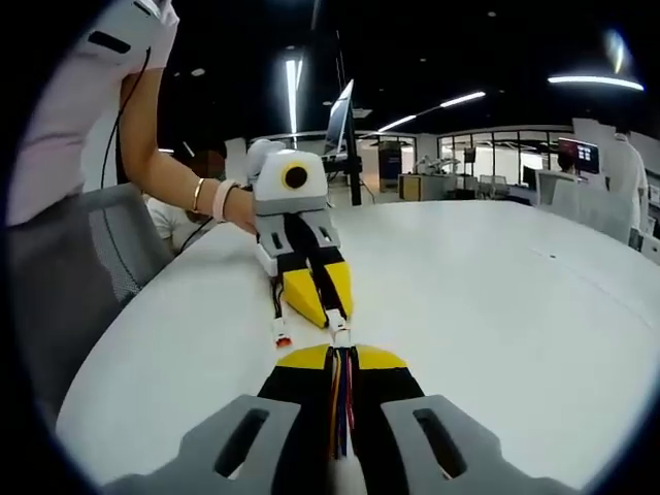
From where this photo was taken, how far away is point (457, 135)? 484.6 cm
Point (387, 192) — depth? 526.8 cm
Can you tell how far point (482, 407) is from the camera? 7.2 cm
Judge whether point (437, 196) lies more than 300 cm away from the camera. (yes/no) Yes
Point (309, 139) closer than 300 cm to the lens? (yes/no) No
